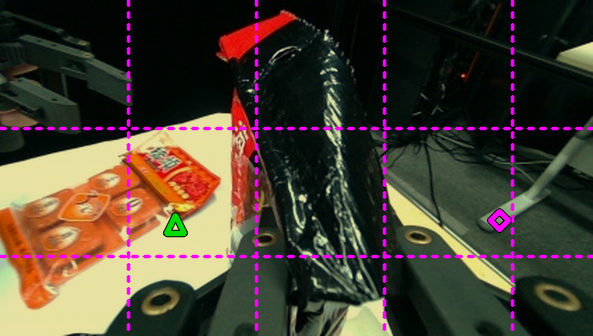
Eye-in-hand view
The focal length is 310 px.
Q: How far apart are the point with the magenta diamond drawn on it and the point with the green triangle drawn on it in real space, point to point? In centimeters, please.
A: 142.3
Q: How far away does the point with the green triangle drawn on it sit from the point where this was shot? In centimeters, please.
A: 42.2
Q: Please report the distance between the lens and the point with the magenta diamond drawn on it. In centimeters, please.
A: 134.2
